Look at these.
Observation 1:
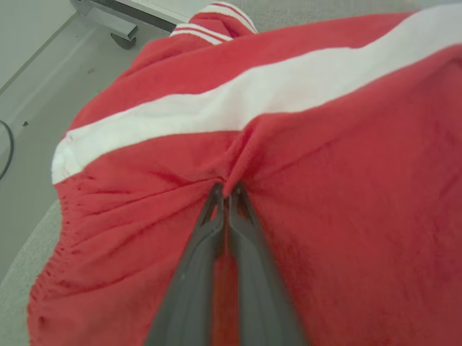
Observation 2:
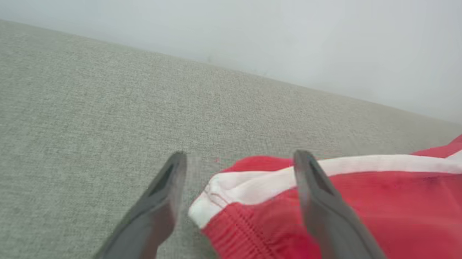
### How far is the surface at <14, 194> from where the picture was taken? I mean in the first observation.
61.5 cm

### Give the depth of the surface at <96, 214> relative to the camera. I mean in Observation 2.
13.4 cm

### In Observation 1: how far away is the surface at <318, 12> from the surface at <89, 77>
72.3 cm

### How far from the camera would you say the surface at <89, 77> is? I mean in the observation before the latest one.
70.1 cm

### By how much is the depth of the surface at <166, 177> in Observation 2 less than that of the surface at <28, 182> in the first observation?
53.2 cm

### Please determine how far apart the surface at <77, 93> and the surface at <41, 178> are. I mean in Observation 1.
27.5 cm

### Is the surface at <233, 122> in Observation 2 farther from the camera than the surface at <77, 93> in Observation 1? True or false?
false

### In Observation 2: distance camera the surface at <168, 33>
45.0 cm

